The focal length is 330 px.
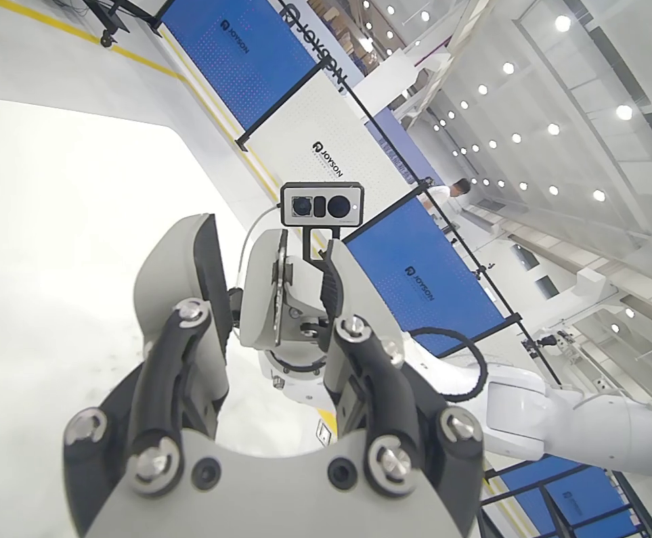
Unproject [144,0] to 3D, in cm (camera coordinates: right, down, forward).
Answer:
(-167.3, -251.8, 258.9)

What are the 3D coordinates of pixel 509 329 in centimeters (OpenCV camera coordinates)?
(171.4, 57.0, 327.1)

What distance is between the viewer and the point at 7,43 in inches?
46.24

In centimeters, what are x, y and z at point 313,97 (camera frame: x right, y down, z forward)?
(-10.7, -162.8, 297.7)

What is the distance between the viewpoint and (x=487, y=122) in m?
6.005

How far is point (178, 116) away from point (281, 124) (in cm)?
107.5

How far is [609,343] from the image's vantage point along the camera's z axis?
18.164 feet

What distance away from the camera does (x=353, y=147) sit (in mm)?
3066

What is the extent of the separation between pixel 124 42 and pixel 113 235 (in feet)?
9.291

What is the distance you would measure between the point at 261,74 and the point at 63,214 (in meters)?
3.228

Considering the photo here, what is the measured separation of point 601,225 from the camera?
5604 millimetres

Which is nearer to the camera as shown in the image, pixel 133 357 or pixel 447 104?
pixel 133 357

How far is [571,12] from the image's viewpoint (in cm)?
347.5

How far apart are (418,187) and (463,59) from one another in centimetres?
388.2

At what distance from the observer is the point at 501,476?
3956 mm

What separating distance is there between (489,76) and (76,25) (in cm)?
565.1

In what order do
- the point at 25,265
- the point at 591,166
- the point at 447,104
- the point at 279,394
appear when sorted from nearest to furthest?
1. the point at 25,265
2. the point at 279,394
3. the point at 591,166
4. the point at 447,104

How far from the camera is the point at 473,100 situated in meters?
5.900

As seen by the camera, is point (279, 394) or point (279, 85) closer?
point (279, 394)

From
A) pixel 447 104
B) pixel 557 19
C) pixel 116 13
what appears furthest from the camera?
pixel 447 104

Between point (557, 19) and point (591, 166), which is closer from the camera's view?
point (557, 19)

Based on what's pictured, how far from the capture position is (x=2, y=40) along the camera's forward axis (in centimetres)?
115.3

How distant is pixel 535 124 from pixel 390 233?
3.756 metres
